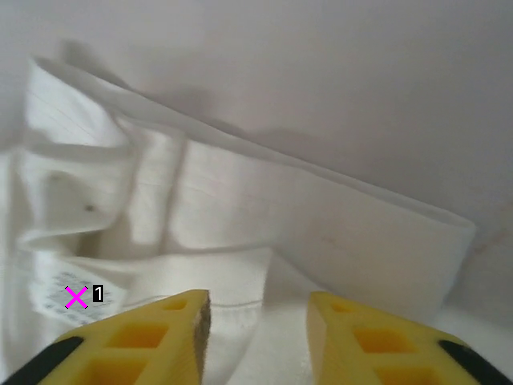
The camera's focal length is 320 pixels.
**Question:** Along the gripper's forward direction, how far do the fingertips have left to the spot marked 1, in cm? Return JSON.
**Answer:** {"result_cm": 2.1}

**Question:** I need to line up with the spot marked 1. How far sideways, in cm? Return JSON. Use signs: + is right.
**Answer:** {"right_cm": -7.1}

